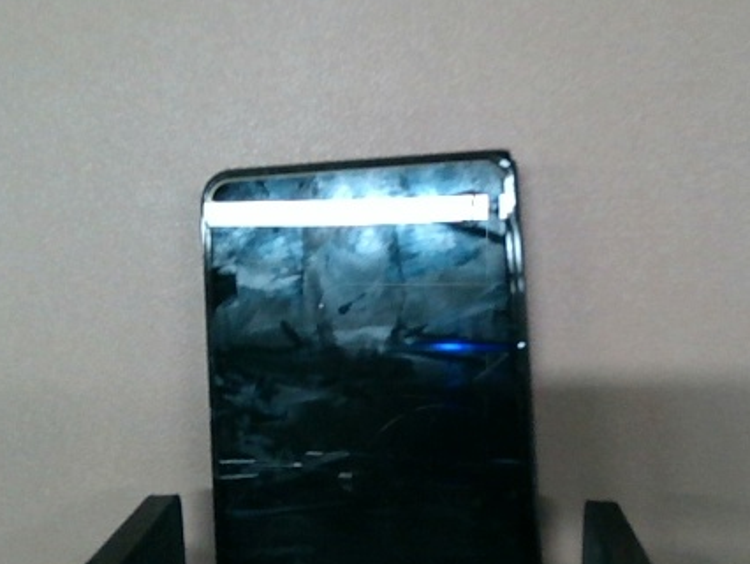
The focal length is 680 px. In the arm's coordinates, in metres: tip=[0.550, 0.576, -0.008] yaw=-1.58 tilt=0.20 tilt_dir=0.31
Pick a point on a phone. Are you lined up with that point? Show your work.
Phone: at (372, 441)
Spot straight below the gripper: (389, 517)
Error right in the picture ≈ -0.002 m
Error up in the picture ≈ 0.020 m
Picture right, in the arm's axes = (cos(yaw), sin(yaw)) = (cos(-1.58), sin(-1.58)) = (-0.009, -1.000)
Picture up, in the arm's axes = (-sin(yaw), cos(yaw)) = (1.000, -0.009)
Move = error right × picture right + error up × picture up = -0.002 × (-0.009, -1.000) + 0.020 × (1.000, -0.009) = (0.020, 0.002) m
New position = tip + move = (0.550, 0.576) + (0.020, 0.002) = (0.570, 0.578) m
Length of the move = √(0.020² + 0.002²) = 0.02010 m
Lined up (within 0.02 m)? 0.02010 ≥ 0.02, so no
